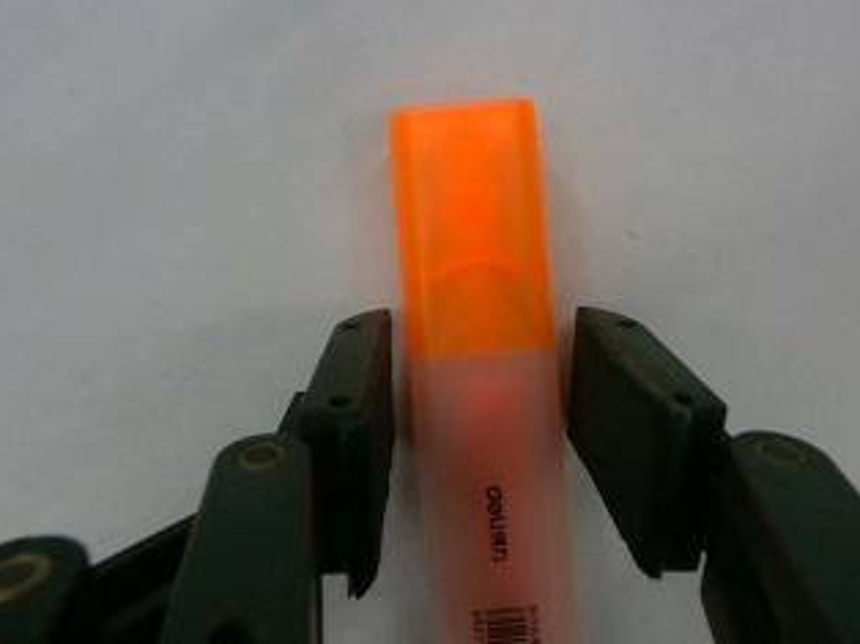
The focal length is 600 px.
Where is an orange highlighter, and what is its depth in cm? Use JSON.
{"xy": [466, 163], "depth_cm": 9.6}
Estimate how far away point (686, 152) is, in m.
0.112
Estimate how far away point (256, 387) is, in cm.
11.3
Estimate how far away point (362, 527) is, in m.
0.069
